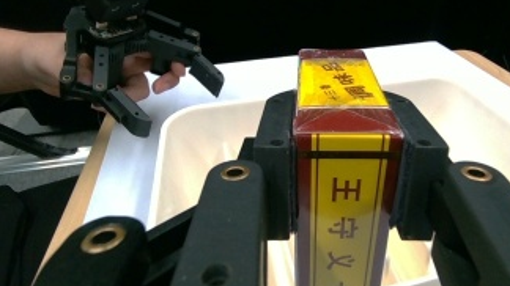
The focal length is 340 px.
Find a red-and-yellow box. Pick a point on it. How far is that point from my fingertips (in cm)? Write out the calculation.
Where the fingertips would meet: pixel (333, 128), depth ≈ 11.2 cm
Red-and-yellow box: pixel (347, 132), depth ≈ 7.8 cm
Forward = object depth - fingertip depth = 7.8 - 11.2 = -3.4 cm
Right of the fingertips ≈ 0.0 cm
Down from the fingertips ≈ -0.1 cm
Distance = √(forward² + right² + down²) = √((-3.4)² + 0.0² + (-0.1)²) = 3.4 cm
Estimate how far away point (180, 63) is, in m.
0.317
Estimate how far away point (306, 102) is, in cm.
9.0
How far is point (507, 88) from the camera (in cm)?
46.0
